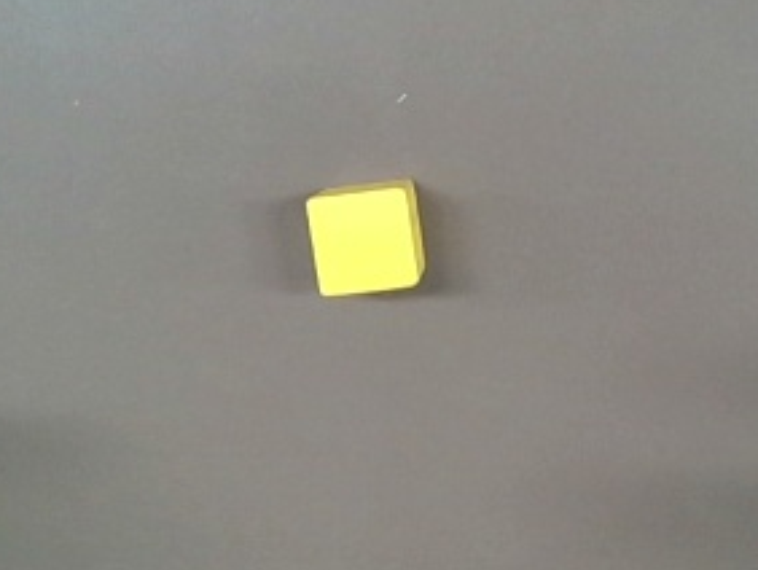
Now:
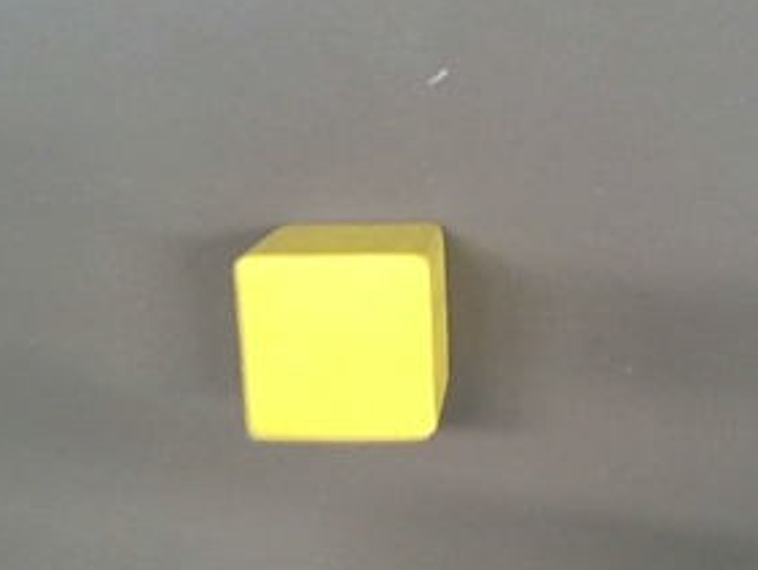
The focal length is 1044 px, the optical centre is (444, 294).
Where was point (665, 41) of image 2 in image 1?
[521, 67]
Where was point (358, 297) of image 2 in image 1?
[371, 213]
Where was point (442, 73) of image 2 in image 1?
[404, 97]
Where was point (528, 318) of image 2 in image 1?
[466, 227]
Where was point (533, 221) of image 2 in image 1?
[463, 172]
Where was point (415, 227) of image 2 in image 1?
[398, 182]
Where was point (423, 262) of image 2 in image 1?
[402, 191]
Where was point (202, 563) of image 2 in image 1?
[296, 394]
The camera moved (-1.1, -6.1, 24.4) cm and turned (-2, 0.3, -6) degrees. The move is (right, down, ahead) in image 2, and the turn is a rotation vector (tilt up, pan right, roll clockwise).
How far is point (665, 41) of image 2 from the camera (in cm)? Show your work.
Match in image 1: (521, 67)
Lens distortion: small
With the camera's turn undone = (521, 67) rotated by (2, -0.3, 6) degrees = (542, 38)
Disparity in x = 542 - 665 = -123 px
Pixels from centre = 542 - 444 = 98 px
Depth = (focal length * move right - pixels from centre * move ahead) / disparity = (1044 * (-1.1) - 98 * 24.4) / (-123) = (-1148.4 - 2391.2) / (-123) = -3539.6 / (-123) = 28.8 cm
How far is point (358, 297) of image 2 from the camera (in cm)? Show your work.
Match in image 1: (371, 213)
Lens distortion: small
With the camera's turn undone = (371, 213) rotated by (2, -0.3, 6) degrees = (376, 169)
Disparity in y = 169 - 297 = -128 px
Pixels from centre = 169 - 294 = -125 px
Depth = (focal length * move down - pixels from centre * move ahead) / disparity = (1044 * (-6.1) - (-125) * 24.4) / (-128) = (-6368.4 - (-3050)) / (-128) = -3318.4 / (-128) = 25.9 cm
